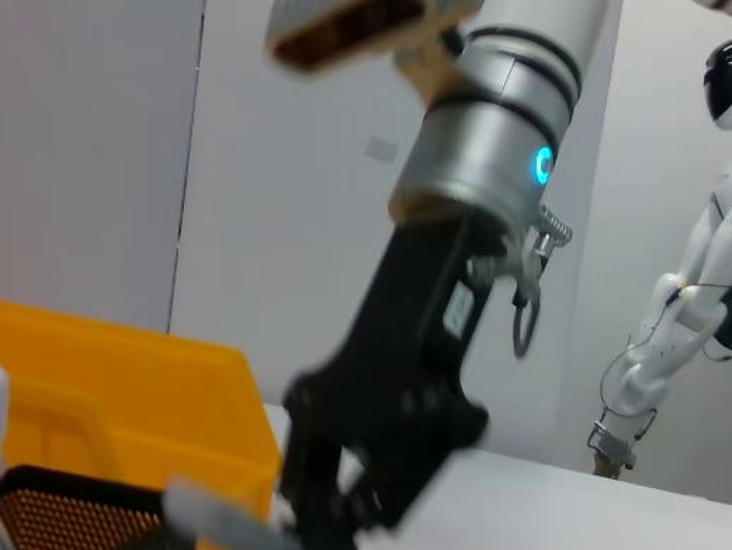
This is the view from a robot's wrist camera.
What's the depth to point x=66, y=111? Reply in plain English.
In this image, the depth of point x=66, y=111 is roughly 26.5 in.
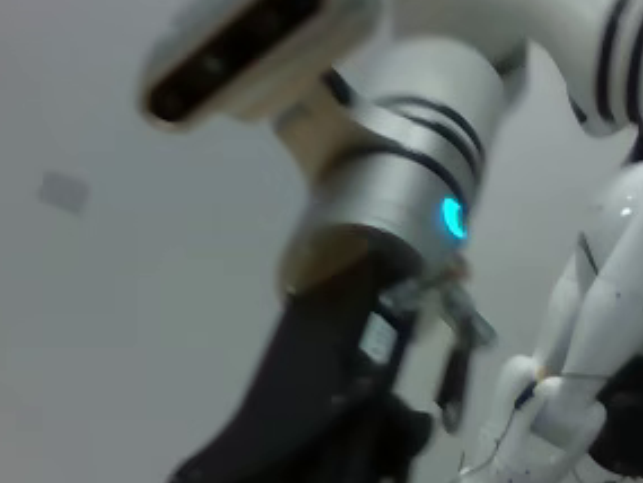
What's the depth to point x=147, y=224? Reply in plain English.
In this image, the depth of point x=147, y=224 is roughly 32.7 in.
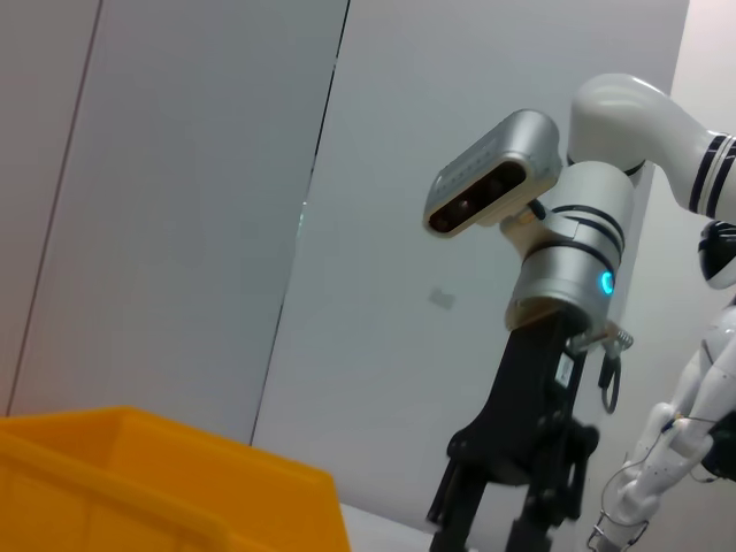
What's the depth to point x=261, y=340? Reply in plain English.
In this image, the depth of point x=261, y=340 is roughly 33.8 in.
